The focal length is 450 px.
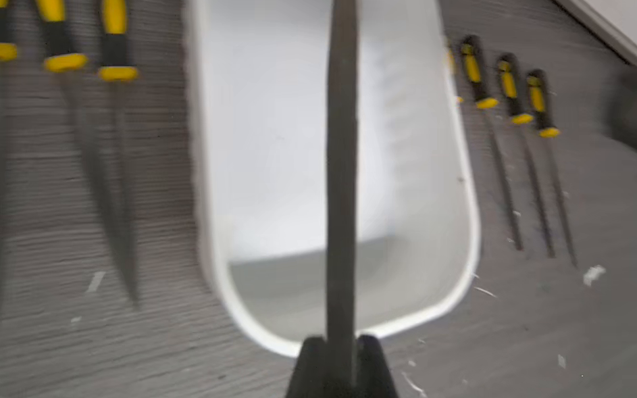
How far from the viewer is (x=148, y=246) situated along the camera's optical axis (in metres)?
0.246

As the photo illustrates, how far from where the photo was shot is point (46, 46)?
224mm

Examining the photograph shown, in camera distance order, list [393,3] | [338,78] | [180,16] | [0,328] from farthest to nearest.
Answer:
[393,3] > [180,16] > [0,328] > [338,78]

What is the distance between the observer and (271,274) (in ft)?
0.892

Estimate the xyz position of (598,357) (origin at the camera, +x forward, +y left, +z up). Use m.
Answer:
(0.422, -0.246, -0.125)

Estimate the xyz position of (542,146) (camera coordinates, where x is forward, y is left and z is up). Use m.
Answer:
(0.427, -0.214, 0.049)

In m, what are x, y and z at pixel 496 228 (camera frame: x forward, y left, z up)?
(0.380, -0.147, -0.020)

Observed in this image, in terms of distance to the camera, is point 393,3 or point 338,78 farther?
point 393,3

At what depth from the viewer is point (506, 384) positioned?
36.2cm

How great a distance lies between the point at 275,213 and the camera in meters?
0.277

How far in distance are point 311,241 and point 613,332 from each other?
32.7 cm

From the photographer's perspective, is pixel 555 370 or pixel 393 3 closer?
pixel 393 3

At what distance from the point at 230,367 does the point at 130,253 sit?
0.077 meters

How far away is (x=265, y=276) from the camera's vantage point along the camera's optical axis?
271 mm

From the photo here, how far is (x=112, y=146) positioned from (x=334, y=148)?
0.210m

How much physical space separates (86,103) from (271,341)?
0.148m

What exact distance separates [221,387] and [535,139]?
1.103 feet

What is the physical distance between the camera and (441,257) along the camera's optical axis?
281 mm

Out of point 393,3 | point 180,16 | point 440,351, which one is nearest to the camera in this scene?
point 180,16

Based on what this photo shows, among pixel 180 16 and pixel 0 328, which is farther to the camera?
pixel 180 16

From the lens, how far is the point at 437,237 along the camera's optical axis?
0.291 meters

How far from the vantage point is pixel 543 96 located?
427mm

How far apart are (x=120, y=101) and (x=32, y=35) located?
5.2 cm
